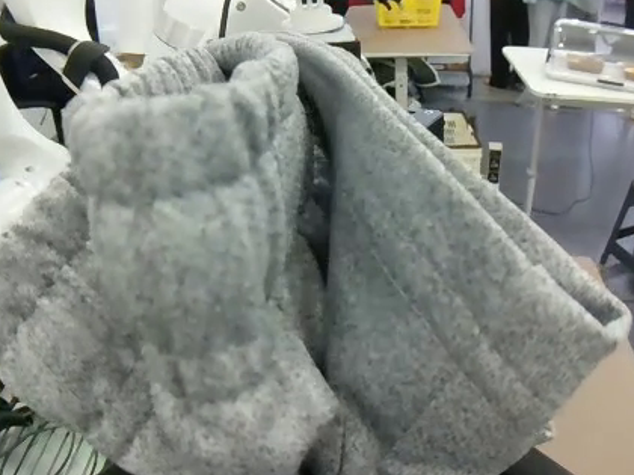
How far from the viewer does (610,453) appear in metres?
0.523

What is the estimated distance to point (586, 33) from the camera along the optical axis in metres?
1.585

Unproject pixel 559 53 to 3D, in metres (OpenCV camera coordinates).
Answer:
(0.821, -0.619, 1.655)

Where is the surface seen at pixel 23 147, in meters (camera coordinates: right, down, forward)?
(-0.412, -0.121, 0.682)

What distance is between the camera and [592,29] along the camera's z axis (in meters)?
1.564

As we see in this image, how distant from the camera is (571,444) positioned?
1.787ft

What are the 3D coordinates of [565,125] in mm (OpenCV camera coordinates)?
(1707, -755, 3439)

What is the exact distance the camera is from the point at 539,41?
3.421 m

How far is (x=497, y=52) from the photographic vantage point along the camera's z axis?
157.00 inches

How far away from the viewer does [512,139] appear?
3.291 meters

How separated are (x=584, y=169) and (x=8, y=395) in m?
3.027

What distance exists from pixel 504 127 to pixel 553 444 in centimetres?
324.0

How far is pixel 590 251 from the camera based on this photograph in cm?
225.2

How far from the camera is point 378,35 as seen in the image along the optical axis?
2222 mm
